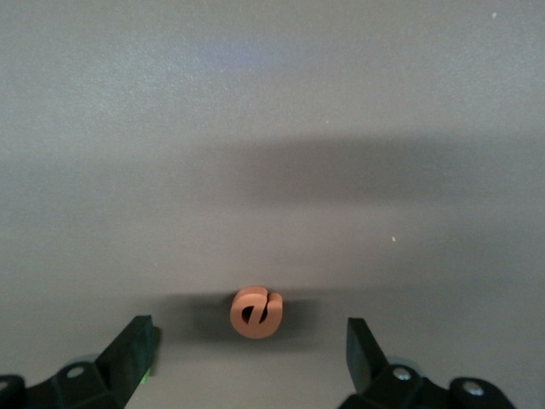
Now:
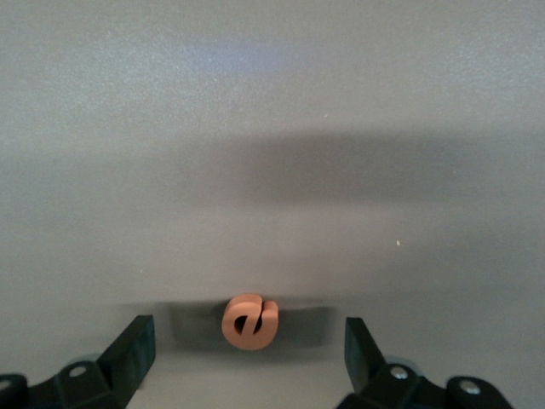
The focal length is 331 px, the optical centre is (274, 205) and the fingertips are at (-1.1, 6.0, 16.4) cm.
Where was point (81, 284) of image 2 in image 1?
[99, 276]
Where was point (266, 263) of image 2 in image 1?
[271, 258]
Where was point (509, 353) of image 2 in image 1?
[497, 342]
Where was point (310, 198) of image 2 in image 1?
[312, 198]
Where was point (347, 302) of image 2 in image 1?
[347, 293]
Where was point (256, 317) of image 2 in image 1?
[262, 307]
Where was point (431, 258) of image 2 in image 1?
[424, 253]
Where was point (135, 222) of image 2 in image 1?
[151, 219]
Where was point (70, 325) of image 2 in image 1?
[87, 315]
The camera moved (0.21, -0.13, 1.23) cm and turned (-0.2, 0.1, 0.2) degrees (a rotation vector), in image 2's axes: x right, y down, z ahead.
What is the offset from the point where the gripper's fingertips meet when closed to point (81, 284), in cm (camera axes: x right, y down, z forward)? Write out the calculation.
Match in image 1: (99, 276)
Lens distortion: small
Without the rotation = (99, 276) rotated by (0.2, -0.1, -0.2) degrees = (99, 275)
Parallax in x = 99 - 81 = 18 px
Pixels from centre = 99 - 274 = -175 px
Depth = (focal length × move right - pixels from centre × move ahead) / parallax = (331 × 0.21 - (-175) × 1.23) / 18 = (69.51 - (-215.25)) / 18 = 284.76 / 18 = 15.8 cm
Right of the camera = (x - centre x) × depth / focal length = (81 - 274) × 15.8 / 331 = -9.2 cm
Down from the camera = (y - centre y) × depth / focal length = (284 - 205) × 15.8 / 331 = 3.8 cm
Offset = (right, down, depth) - fingertips = (-9.2, 3.8, 15.8) - (-1.1, 6.0, 16.4) = (-8.1, -2.2, -0.6) cm
Between the fingers? no
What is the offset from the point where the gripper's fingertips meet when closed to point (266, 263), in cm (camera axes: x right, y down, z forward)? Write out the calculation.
Match in image 1: (271, 258)
Lens distortion: small
Without the rotation = (271, 258) rotated by (0.2, -0.1, -0.2) degrees = (271, 257)
Parallax in y = 257 - 263 = -6 px, too small to triangulate
Depth by eye ≈ 15.1 cm
Right of the camera = (x - centre x) × depth / focal length = (266 - 274) × 15.1 / 331 = -0.4 cm
Down from the camera = (y - centre y) × depth / focal length = (263 - 205) × 15.1 / 331 = 2.6 cm
Offset = (right, down, depth) - fingertips = (-0.4, 2.6, 15.1) - (-1.1, 6.0, 16.4) = (0.7, -3.4, -1.3) cm
Between the fingers? no
